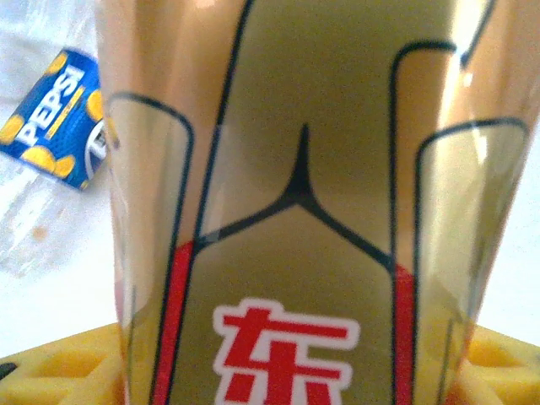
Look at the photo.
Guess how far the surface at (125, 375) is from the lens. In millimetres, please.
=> Depth: 62 mm.
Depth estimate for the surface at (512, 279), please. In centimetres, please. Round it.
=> Roughly 29 cm from the viewpoint.
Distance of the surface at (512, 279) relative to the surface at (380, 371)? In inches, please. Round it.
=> About 12 in.
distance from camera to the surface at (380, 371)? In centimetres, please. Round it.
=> Around 5 cm.
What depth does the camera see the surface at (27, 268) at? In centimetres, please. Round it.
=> Depth: 23 cm.
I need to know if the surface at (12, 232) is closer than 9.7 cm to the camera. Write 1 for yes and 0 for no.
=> 0
